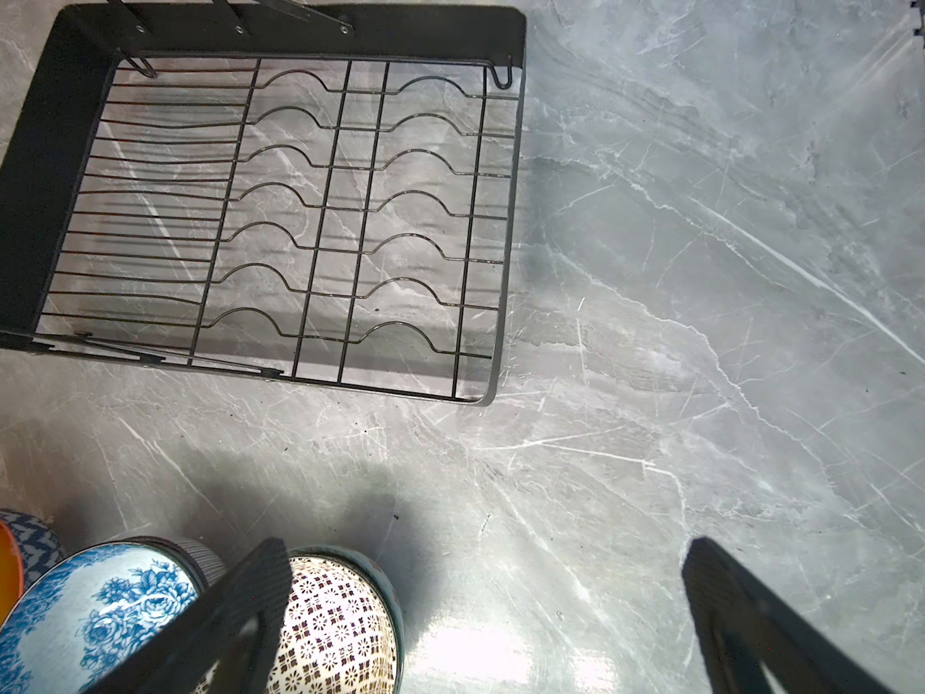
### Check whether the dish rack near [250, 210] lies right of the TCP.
No

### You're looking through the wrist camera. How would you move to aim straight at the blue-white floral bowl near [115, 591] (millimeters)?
Left 259 millimetres and down 182 millimetres

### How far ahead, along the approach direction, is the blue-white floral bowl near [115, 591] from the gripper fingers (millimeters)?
107 millimetres

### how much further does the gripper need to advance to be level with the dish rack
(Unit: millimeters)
309 millimetres

